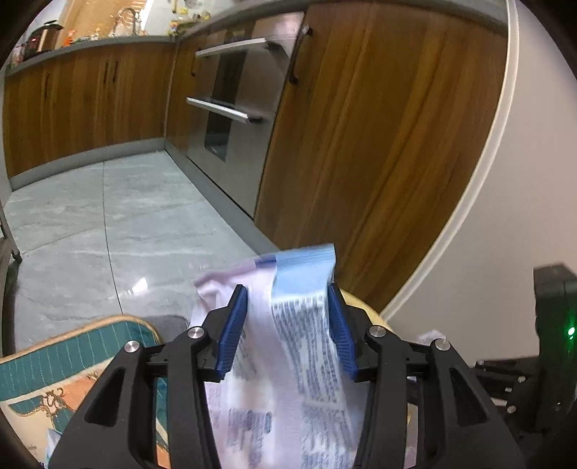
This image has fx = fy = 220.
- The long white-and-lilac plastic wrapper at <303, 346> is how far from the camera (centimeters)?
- Around 11.0cm.
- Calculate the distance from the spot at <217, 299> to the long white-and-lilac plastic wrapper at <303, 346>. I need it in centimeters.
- Approximately 6.8cm.
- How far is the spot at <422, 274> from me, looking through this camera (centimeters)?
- About 22.8cm from the camera.
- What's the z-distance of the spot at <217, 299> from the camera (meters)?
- I'd estimate 0.144m.
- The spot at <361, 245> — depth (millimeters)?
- About 407mm from the camera.
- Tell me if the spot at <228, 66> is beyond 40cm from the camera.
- yes
